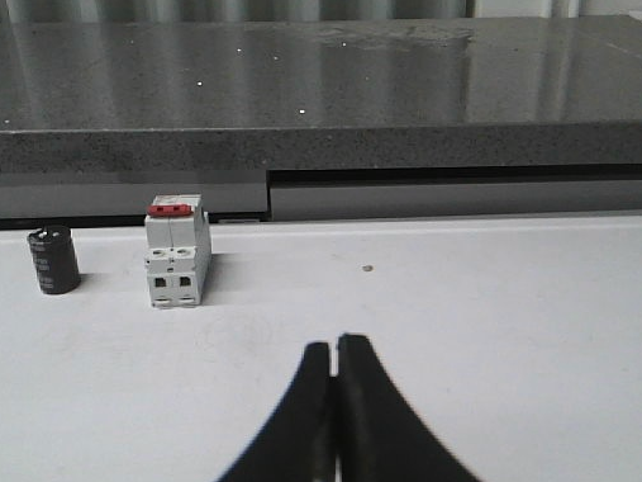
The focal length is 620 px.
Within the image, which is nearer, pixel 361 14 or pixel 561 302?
pixel 561 302

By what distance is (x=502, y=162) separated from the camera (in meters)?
0.554

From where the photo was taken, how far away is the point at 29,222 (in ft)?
1.941

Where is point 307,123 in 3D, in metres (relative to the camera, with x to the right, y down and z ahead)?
(-0.012, -0.103, 0.544)

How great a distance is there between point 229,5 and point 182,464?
824mm

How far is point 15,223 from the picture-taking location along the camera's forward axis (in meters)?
0.593

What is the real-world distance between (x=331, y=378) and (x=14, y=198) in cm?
56.1

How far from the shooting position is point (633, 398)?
377 millimetres

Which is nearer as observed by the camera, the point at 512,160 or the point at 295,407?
the point at 295,407

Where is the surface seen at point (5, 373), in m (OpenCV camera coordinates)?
(-0.202, 0.085, 0.411)

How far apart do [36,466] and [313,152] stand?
1.043 feet

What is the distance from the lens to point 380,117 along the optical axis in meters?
0.560

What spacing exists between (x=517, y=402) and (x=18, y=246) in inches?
17.22

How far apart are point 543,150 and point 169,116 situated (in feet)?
1.107

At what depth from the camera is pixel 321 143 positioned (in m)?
0.542

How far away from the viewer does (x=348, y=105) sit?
1.945 feet

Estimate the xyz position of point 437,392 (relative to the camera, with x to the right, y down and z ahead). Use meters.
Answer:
(0.071, 0.092, 0.384)

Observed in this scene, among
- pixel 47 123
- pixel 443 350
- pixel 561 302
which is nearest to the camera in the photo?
pixel 443 350

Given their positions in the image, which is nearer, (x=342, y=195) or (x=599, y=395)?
(x=599, y=395)

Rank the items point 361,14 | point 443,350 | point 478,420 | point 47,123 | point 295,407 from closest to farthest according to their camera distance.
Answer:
1. point 295,407
2. point 478,420
3. point 443,350
4. point 47,123
5. point 361,14

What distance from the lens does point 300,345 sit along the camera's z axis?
428 mm

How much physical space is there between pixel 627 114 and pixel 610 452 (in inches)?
13.11

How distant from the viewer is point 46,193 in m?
0.575
